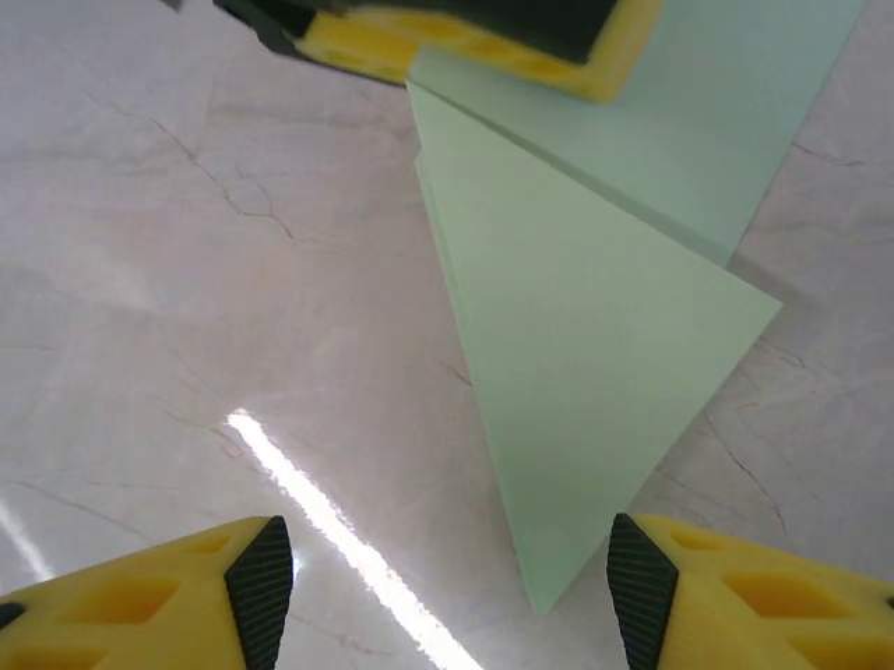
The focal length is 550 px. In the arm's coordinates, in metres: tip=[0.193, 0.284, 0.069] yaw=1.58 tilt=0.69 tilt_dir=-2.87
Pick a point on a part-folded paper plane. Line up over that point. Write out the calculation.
Part-folded paper plane: at (587, 363)
Where the gripper would land: (493, 507)
Error right in the picture ≈ 0.027 m
Error up in the picture ≈ 0.039 m
Picture right, in the arm's axes = (cos(yaw), sin(yaw)) = (cos(1.58), sin(1.58)) = (-0.009, 1.000)
Picture up, in the arm's axes = (-sin(yaw), cos(yaw)) = (-1.000, -0.009)
Move = error right · picture right + error up · picture up = 0.027 · (-0.009, 1.000) + 0.039 · (-1.000, -0.009) = (-0.039, 0.027) m
New position = tip + move = (0.193, 0.284) + (-0.039, 0.027) = (0.154, 0.311) m
Length of the move = √((-0.039)² + 0.027²) = 0.047 m
Lined up before moving (within 0.02 m)? 0.047 ≥ 0.02, so no
